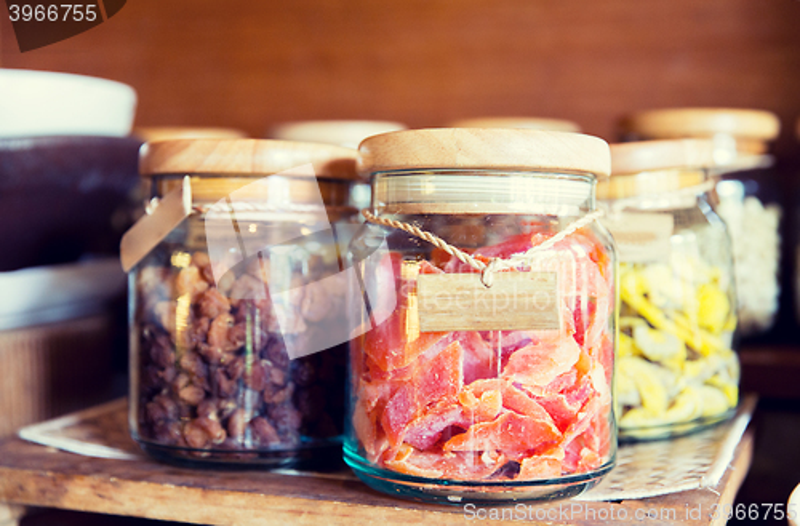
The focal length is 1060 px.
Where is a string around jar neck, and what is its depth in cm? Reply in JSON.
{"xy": [493, 261], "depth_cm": 41.6}
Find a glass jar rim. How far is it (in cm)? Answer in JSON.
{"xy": [480, 192], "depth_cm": 43.2}
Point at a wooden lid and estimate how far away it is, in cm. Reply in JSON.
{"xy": [484, 151], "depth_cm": 42.0}
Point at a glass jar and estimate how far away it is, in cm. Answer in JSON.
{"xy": [479, 323], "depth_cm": 41.5}
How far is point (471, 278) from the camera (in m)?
0.417
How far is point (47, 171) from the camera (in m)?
0.580
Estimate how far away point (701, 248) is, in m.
0.541
